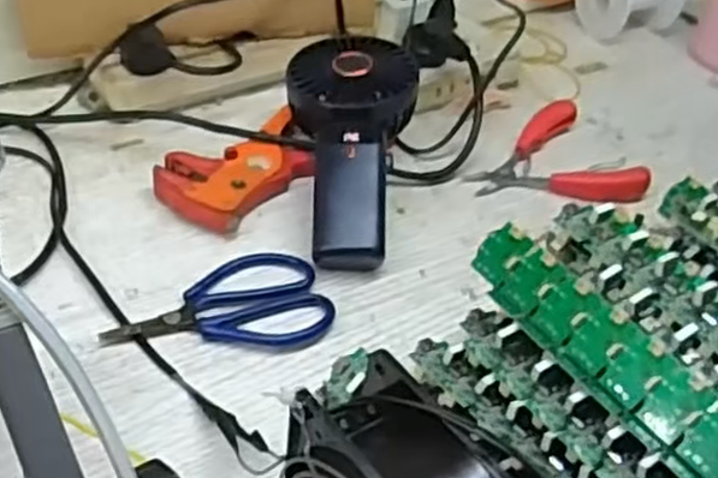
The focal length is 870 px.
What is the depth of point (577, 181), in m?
0.606
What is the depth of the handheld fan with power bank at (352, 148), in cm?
56.4
